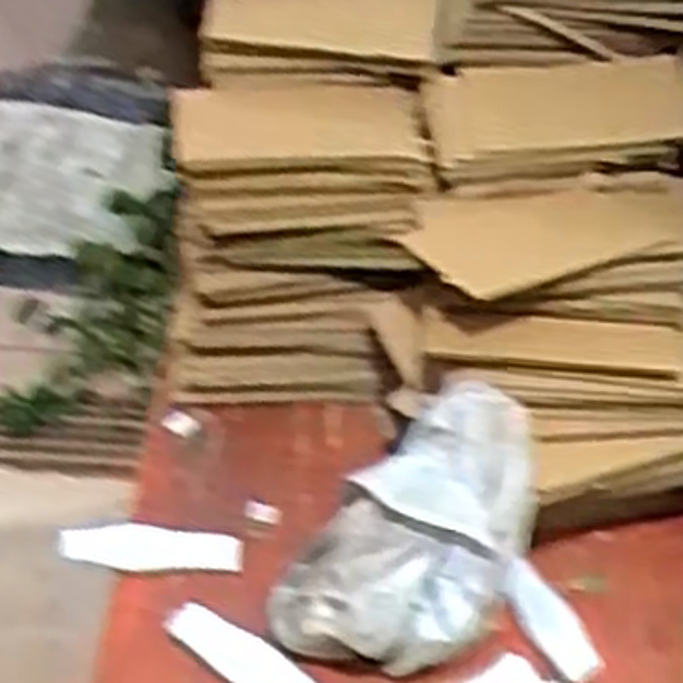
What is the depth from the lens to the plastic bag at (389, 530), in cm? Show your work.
Edge pixels: (508, 395), (324, 661)
Real size across the view: about 16.7 cm
Size in pixels = sqrt((508 - 324)^2 + (661 - 395)^2) = 323 px
Focal length: about 1290 px
Distance from the camera = focal length * real size / size in pixels = 1290 * 16.7 / 323 = 66.7 cm
